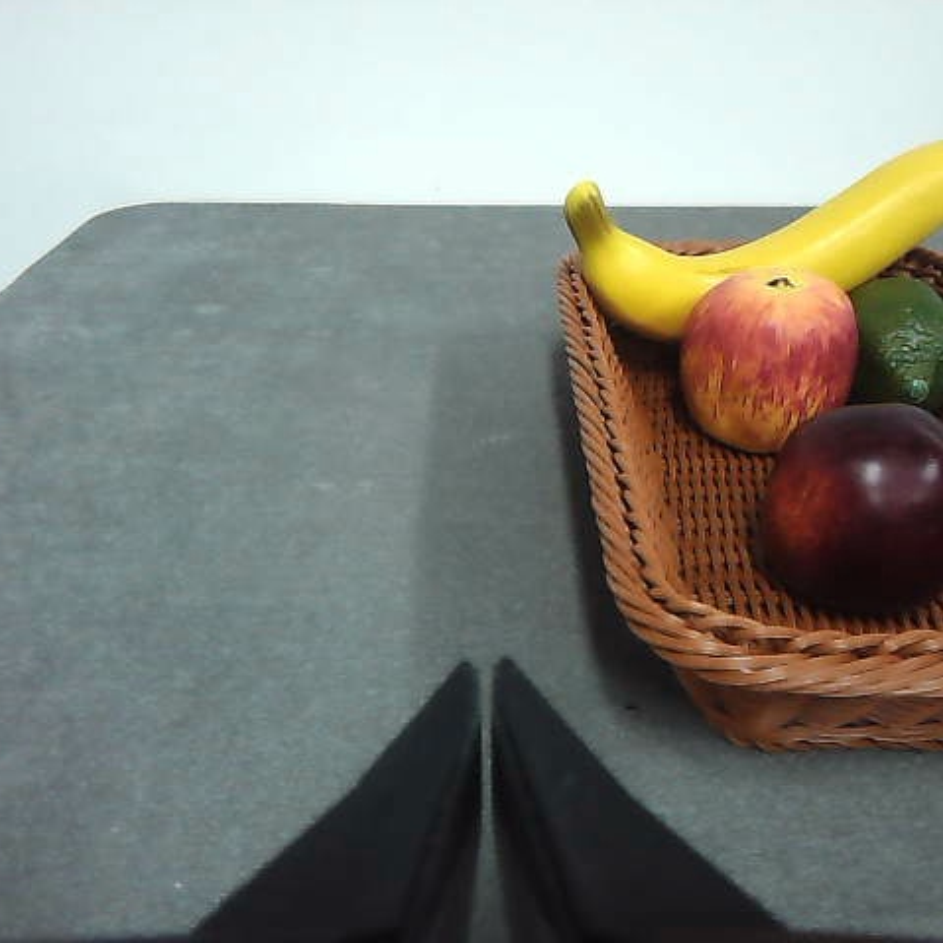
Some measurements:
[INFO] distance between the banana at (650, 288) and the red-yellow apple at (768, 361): 0.07 m
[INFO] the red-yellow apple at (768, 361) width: 0.07 m
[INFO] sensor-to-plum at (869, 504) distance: 0.26 m
